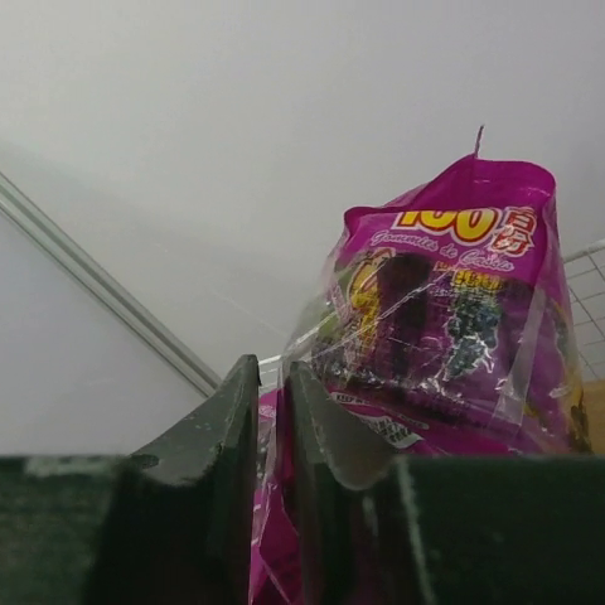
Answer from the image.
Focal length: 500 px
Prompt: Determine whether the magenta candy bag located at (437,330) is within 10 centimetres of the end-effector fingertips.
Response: Yep.

